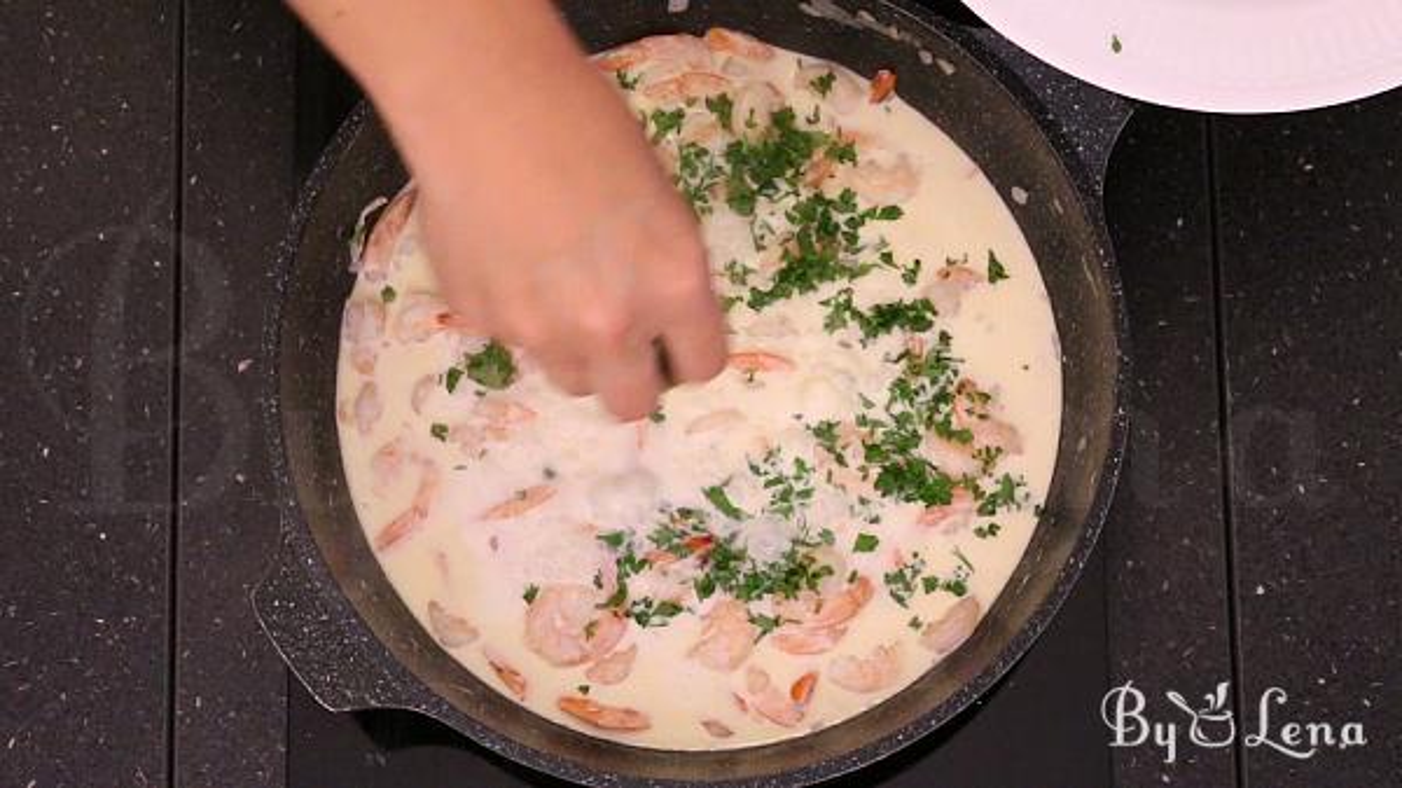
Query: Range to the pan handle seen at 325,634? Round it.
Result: 88 cm from the camera.
